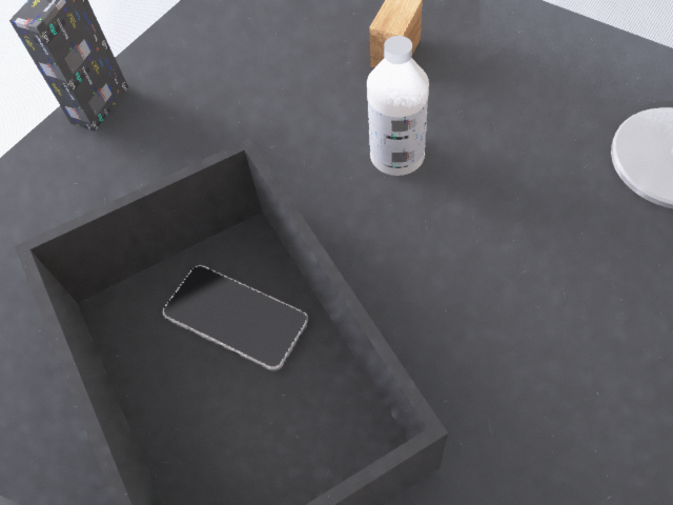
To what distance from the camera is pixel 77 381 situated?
613 mm

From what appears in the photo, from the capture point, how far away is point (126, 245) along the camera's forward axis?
759 mm

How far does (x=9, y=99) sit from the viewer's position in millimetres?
2193

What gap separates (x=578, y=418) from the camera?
0.680m

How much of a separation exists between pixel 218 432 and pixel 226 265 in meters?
0.197

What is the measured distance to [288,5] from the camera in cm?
103.5

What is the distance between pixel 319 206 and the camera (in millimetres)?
839

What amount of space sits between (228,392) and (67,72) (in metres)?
0.443

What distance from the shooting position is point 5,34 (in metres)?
2.355

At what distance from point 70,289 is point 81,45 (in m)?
0.309

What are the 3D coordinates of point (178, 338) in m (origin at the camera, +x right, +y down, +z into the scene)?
(-0.174, 0.094, 0.757)

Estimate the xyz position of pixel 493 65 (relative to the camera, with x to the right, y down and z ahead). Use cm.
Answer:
(22.0, -26.2, 94.3)

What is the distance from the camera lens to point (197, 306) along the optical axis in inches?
30.19

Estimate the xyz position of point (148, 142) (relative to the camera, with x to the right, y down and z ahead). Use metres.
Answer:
(-0.247, -0.145, 0.912)

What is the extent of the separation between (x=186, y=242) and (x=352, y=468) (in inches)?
12.84

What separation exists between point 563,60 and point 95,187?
2.145 feet

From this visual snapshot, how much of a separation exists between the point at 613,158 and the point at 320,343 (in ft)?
1.426

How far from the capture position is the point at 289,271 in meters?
0.791
